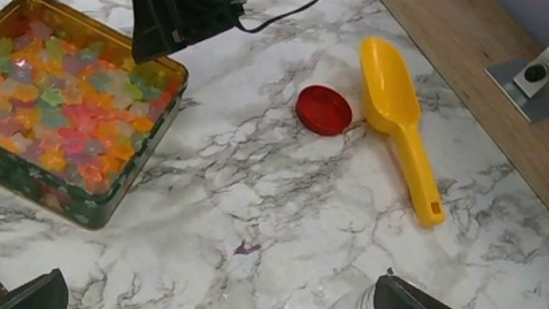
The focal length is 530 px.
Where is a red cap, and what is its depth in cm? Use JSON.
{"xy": [324, 112], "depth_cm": 59.1}
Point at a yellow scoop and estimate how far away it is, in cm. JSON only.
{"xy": [392, 109], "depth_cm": 57.3}
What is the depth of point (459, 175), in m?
0.614
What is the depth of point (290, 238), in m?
0.497
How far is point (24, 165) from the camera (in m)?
0.396
